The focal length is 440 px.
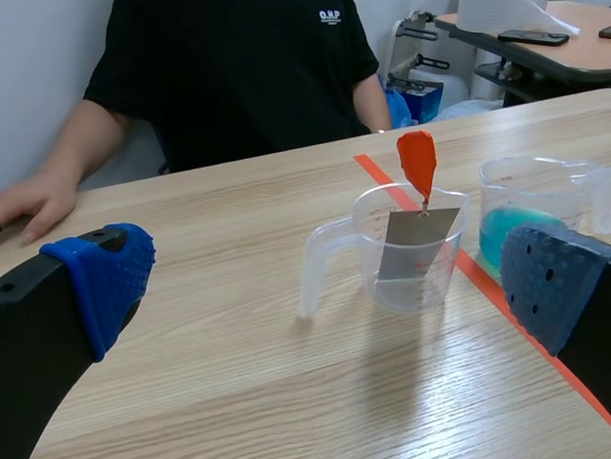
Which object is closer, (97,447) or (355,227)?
(97,447)

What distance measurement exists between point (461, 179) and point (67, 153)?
0.550 m

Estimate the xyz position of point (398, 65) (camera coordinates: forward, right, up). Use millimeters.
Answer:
(2593, 548, 974)

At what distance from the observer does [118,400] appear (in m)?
0.325

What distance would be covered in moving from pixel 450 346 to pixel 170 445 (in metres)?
0.221

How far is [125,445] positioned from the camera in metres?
0.296

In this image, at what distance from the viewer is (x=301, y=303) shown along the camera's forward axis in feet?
1.257

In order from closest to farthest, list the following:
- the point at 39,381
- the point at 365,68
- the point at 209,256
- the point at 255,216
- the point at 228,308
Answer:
the point at 39,381 → the point at 228,308 → the point at 209,256 → the point at 255,216 → the point at 365,68

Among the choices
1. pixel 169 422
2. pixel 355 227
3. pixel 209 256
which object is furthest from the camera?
pixel 209 256

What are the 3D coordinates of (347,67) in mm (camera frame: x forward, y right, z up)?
(866, 84, 321)

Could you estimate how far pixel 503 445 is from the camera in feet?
0.934

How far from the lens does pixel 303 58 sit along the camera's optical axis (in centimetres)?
77.8

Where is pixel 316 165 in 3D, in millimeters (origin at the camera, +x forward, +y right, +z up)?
(618, 15, 90)

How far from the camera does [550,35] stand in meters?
1.113

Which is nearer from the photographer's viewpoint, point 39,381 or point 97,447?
point 39,381

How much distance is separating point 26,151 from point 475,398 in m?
0.775

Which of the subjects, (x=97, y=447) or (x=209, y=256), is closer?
(x=97, y=447)

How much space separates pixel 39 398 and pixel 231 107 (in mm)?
731

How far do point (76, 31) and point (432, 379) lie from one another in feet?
2.638

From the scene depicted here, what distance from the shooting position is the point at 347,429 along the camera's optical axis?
29.9 cm

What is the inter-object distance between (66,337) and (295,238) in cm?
40.2

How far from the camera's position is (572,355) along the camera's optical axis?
3.52 inches

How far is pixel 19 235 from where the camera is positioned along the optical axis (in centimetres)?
51.6
